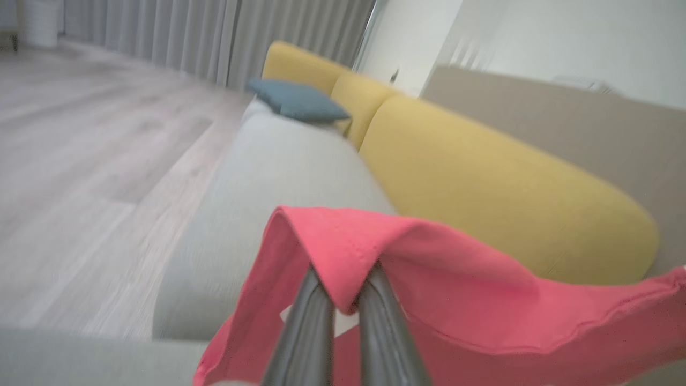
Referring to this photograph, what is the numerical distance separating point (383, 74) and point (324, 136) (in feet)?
4.37

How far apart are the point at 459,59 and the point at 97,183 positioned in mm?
1848

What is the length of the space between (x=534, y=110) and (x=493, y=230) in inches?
23.44

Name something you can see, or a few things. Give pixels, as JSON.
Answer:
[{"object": "label", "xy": [345, 324]}, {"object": "red garment", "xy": [455, 284]}]

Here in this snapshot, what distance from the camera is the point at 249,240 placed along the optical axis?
18.79 inches

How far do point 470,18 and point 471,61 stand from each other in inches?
9.11

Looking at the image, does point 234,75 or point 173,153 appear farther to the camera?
point 234,75

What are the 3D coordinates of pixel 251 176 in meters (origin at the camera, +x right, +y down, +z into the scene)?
(-0.236, -0.074, 0.675)

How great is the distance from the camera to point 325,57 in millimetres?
3176

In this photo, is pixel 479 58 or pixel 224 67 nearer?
pixel 479 58

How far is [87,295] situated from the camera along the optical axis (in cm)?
61.8

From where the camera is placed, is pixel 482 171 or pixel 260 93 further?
pixel 260 93

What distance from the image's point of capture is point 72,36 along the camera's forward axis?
2.56 meters

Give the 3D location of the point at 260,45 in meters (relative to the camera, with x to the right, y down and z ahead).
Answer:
(-0.957, -1.846, 2.996)

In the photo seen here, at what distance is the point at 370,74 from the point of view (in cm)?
256.1

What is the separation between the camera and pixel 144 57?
2.80 meters

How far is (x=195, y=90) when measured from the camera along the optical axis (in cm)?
252.4

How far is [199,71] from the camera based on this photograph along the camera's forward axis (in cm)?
297.1
